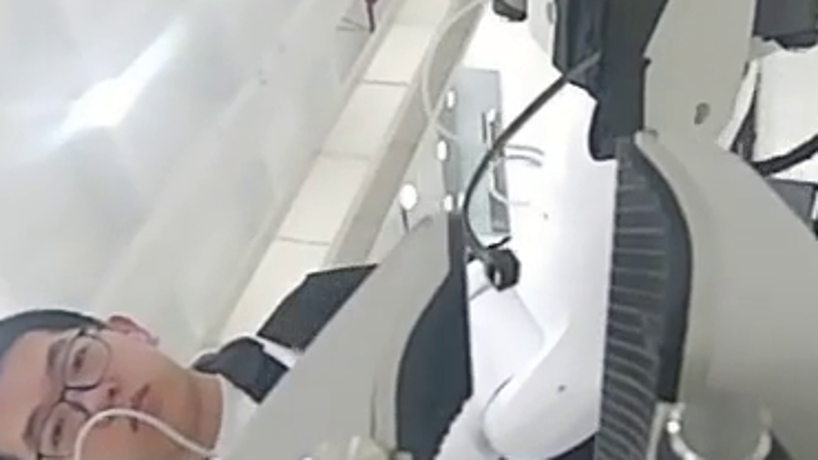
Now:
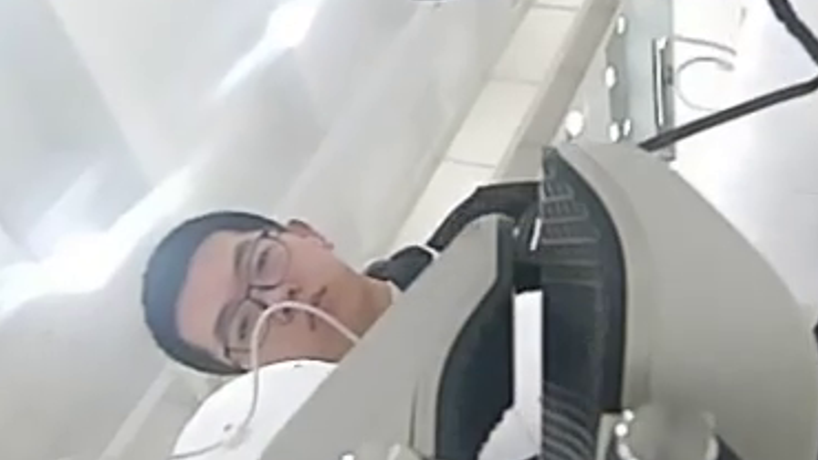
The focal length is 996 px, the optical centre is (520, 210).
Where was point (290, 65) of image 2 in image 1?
[107, 146]
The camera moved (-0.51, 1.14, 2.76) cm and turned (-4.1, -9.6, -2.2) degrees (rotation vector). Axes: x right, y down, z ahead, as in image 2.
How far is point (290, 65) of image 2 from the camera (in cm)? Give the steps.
Same point in image 1: (107, 146)
Lens distortion: small
Without the rotation = (107, 146) rotated by (4.1, 9.6, 2.2) degrees = (293, 67)
Shift in x = 293 - 290 = 3 px, too small to triangulate
Depth ≈ 472.9 cm
